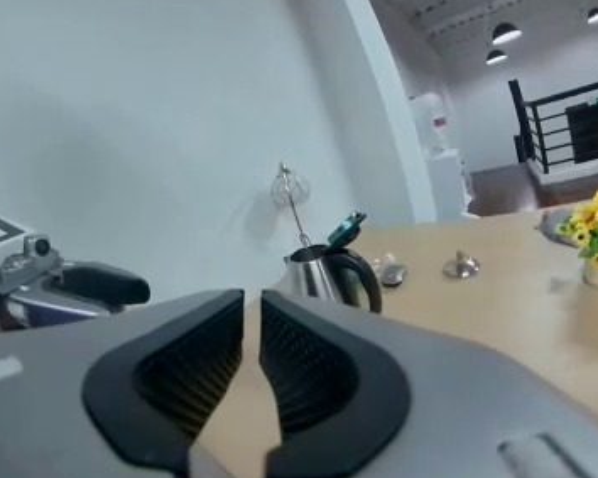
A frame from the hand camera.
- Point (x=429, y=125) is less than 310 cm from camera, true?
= yep
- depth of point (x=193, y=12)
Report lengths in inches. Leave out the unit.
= 24.0
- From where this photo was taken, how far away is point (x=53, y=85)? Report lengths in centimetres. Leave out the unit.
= 35.5
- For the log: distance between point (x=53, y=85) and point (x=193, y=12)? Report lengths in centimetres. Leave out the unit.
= 56.4
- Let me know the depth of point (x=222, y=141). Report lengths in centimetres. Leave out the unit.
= 74.3
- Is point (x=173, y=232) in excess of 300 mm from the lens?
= yep
